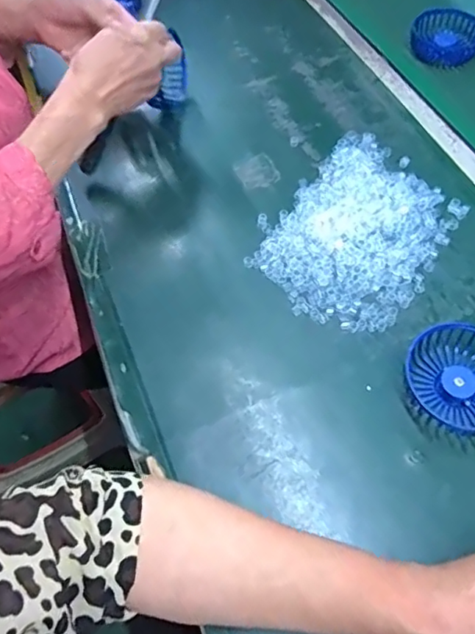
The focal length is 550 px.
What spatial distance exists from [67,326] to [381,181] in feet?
1.35

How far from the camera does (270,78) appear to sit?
67.1 centimetres

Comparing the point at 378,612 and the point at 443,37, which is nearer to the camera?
the point at 378,612

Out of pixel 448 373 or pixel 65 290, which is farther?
pixel 65 290

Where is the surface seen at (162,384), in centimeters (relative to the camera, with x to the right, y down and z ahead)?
(-6.5, 5.8, 48.0)

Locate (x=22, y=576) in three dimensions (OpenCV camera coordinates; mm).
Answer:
(-116, 139, 306)

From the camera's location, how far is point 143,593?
0.36 metres

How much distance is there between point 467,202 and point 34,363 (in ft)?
1.75

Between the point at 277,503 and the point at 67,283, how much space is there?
1.267 feet

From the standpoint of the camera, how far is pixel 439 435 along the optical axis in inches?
17.67

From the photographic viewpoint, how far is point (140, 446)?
0.46 meters

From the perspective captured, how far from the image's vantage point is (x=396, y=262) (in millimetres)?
518

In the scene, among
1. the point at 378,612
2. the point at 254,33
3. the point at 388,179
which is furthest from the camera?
the point at 254,33

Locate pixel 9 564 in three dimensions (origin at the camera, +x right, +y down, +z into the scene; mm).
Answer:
(-122, 132, 305)

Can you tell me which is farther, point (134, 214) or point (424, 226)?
point (134, 214)

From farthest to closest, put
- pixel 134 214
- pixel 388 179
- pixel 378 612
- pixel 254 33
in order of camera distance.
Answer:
pixel 254 33 > pixel 134 214 > pixel 388 179 > pixel 378 612

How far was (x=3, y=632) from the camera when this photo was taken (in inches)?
10.92

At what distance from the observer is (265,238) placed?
543 mm

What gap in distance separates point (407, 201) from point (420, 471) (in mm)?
265

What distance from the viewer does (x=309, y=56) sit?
26.69 inches

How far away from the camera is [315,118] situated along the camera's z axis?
633mm

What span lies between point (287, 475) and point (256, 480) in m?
0.03

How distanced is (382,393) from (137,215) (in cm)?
33.3
